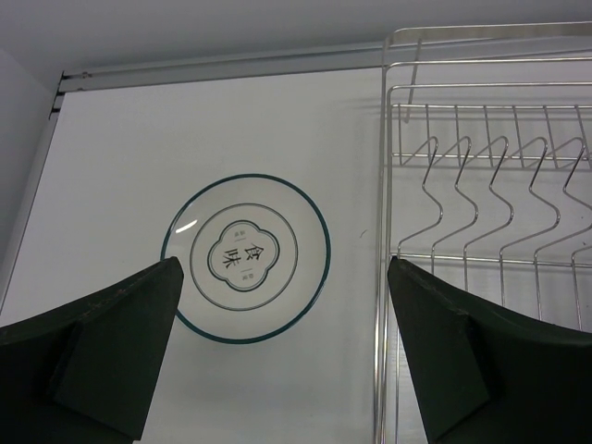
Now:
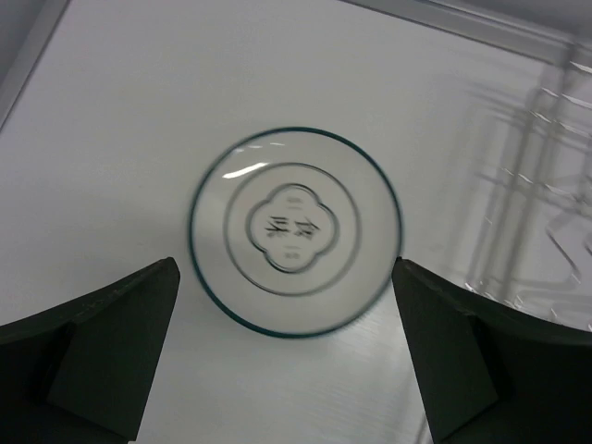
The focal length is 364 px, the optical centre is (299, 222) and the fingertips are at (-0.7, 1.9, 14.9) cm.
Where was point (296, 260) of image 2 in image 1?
[252, 279]
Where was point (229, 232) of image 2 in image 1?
[194, 273]
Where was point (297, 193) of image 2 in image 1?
[240, 227]
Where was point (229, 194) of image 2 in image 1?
[190, 245]
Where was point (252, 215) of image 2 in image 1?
[210, 254]
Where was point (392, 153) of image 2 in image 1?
[304, 173]
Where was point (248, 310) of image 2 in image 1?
[223, 330]
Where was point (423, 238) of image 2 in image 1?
[348, 230]
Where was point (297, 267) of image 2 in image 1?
[254, 284]
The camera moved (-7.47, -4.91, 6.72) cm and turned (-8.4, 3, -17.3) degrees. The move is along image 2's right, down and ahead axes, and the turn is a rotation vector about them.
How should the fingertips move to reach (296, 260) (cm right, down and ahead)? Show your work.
Match in image 1: (252, 279)
Lens distortion: small
Corrected for the turn = (252, 279) rotated by (8.4, -3, 17.3) degrees = (226, 207)
Disparity in x = 226 - 296 = -70 px
Pixels from centre = 226 - 299 = -73 px
Depth = (focal length × move right - pixels from centre × move ahead) / disparity = (364 × (-7.47) - (-73) × 6.72) / (-70) = (-2719.08 - (-490.56)) / (-70) = -2228.52 / (-70) = 31.8 cm
Right of the camera = (x - centre x) × depth / focal length = (296 - 299) × 31.8 / 364 = -0.3 cm
Down from the camera = (y - centre y) × depth / focal length = (260 - 222) × 31.8 / 364 = 3.3 cm
Offset = (right, down, depth) - fingertips = (-0.3, 3.3, 31.8) - (-0.7, 1.9, 14.9) = (0.4, 1.4, 16.9) cm
Between the fingers? no
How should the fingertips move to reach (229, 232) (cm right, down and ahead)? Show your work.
Match in image 1: (194, 273)
Lens distortion: small
Corrected for the turn = (194, 273) rotated by (8.4, -3, 17.3) degrees = (171, 184)
Disparity in x = 171 - 229 = -58 px
Pixels from centre = 171 - 299 = -128 px
Depth = (focal length × move right - pixels from centre × move ahead) / disparity = (364 × (-7.47) - (-128) × 6.72) / (-58) = (-2719.08 - (-860.16)) / (-58) = -1858.92 / (-58) = 32.1 cm
Right of the camera = (x - centre x) × depth / focal length = (229 - 299) × 32.1 / 364 = -6.2 cm
Down from the camera = (y - centre y) × depth / focal length = (232 - 222) × 32.1 / 364 = 0.9 cm
Offset = (right, down, depth) - fingertips = (-6.2, 0.9, 32.1) - (-0.7, 1.9, 14.9) = (-5.5, -1.0, 17.2) cm
Between the fingers? no
